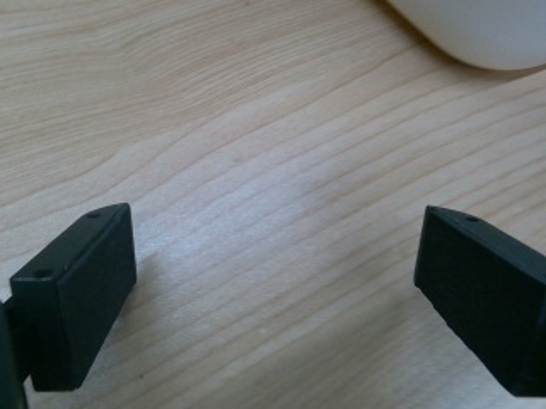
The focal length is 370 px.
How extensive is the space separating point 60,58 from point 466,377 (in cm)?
17.5

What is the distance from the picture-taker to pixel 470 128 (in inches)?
5.73

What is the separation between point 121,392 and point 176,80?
107 mm

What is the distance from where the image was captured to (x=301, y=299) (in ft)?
0.36

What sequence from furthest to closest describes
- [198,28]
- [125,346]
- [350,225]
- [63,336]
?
[198,28] > [350,225] > [125,346] > [63,336]

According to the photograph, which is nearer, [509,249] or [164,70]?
[509,249]

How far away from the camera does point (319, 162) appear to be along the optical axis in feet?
0.43

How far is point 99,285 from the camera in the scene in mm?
71

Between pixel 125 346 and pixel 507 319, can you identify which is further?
pixel 125 346

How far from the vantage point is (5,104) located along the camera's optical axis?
0.409ft

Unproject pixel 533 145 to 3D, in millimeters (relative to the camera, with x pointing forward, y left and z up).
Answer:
(145, -95, 22)

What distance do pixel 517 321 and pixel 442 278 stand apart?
2.0 centimetres

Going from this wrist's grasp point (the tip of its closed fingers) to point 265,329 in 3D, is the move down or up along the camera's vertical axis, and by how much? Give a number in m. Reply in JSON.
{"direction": "down", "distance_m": 0.028}

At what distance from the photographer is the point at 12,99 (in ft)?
0.41

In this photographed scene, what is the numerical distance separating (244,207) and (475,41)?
10.4cm

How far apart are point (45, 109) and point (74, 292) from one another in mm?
94

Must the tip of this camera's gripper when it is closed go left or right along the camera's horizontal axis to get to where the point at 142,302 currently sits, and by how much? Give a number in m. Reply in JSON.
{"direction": "left", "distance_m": 0.036}

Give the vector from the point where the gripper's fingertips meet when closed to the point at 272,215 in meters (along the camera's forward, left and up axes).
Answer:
(0.006, 0.000, 0.004)

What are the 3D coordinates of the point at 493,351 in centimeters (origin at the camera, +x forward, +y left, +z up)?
(7.5, -4.2, -2.9)

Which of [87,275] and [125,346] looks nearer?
[87,275]

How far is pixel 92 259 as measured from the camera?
69 millimetres

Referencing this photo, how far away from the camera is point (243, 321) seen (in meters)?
0.10

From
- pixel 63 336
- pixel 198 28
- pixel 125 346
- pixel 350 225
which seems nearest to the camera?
pixel 63 336

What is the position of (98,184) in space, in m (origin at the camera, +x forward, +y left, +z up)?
(0.116, 0.057, 0.006)

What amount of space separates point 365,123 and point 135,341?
0.353ft

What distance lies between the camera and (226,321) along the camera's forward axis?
10.4 centimetres

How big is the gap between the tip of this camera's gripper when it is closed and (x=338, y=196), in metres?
0.03
